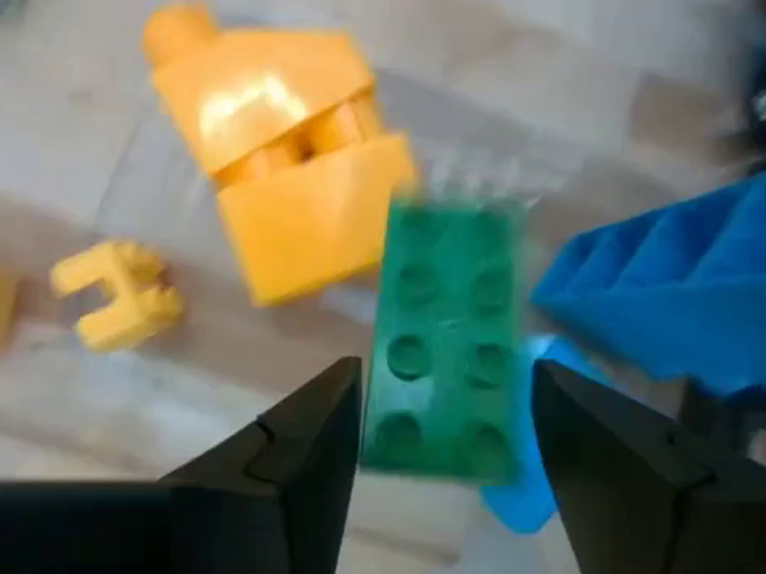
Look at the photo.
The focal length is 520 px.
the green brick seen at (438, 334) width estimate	2.8 centimeters
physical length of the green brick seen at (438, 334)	5.2 centimeters
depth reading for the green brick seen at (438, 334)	9.8 centimeters
